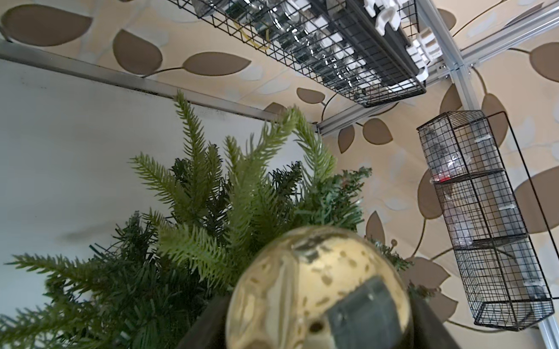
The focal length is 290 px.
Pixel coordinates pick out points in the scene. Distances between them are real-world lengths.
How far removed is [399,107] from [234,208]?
0.688m

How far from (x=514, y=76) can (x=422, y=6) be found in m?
0.323

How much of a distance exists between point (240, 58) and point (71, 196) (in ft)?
1.033

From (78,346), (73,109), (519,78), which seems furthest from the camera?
(519,78)

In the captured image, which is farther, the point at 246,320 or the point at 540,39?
the point at 540,39

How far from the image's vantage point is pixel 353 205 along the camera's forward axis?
0.187 m

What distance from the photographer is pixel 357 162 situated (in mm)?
819

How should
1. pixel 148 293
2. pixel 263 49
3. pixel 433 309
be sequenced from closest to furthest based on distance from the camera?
pixel 148 293 → pixel 263 49 → pixel 433 309

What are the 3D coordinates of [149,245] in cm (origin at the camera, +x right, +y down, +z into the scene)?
(-10.9, 5.6, 26.9)

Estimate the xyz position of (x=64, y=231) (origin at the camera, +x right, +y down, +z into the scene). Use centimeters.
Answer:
(-25.8, 6.2, 39.7)

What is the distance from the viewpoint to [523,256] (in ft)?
1.679

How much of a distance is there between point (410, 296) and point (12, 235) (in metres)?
0.433

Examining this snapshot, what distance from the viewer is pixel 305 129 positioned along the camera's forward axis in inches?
7.01

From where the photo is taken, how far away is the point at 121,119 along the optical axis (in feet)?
1.551

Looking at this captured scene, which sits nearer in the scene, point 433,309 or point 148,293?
point 148,293

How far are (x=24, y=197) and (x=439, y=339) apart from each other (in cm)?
45.4

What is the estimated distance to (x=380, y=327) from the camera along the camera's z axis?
7.2 centimetres

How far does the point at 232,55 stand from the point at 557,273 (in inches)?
28.49

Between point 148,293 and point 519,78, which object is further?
point 519,78

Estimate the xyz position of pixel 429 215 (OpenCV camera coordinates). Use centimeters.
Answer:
(37.6, 9.5, 67.4)

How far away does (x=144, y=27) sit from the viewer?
16.76 inches

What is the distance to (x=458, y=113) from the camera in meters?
0.592

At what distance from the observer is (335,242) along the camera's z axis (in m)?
0.082
